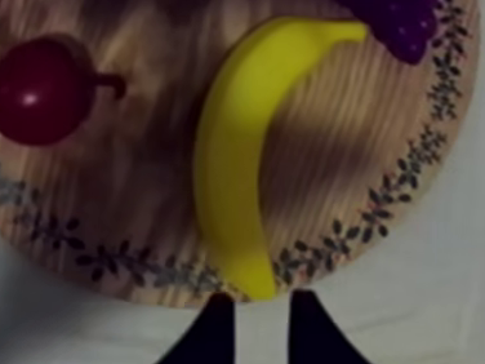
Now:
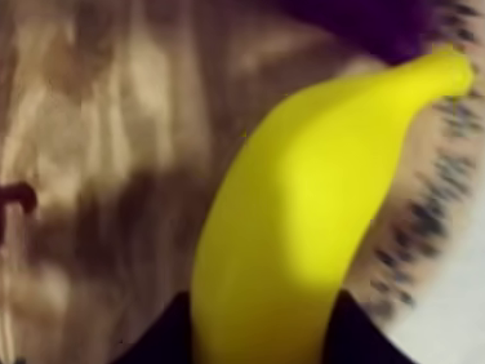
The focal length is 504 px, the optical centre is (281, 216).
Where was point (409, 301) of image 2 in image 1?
[383, 229]
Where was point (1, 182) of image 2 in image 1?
[99, 70]
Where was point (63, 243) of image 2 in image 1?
[137, 128]
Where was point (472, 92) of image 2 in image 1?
[452, 88]
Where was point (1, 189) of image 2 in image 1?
[98, 74]
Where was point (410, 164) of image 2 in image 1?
[403, 130]
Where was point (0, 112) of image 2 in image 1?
[113, 16]
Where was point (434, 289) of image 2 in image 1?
[399, 228]
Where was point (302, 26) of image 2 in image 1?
[348, 13]
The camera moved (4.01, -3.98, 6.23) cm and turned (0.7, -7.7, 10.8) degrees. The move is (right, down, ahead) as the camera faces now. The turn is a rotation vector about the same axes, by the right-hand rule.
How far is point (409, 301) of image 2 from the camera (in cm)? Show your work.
Match in image 1: (383, 229)
Lens distortion: small
Without the rotation = (383, 229) rotated by (-0.7, 7.7, -10.8) degrees = (457, 209)
Parallax in y = 209 - 301 = -92 px
Pixels from centre = 209 - 216 = -7 px
Depth = (focal length * move down - pixels from centre * move ahead) / parallax = (504 * (-3.98) - (-7) * 6.23) / (-92) = (-2005.92 - (-43.61)) / (-92) = -1962.31 / (-92) = 21.3 cm
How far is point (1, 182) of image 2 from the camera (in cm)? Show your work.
Match in image 1: (99, 70)
Lens distortion: too large to triangulate
Depth by eye ≈ 17.2 cm
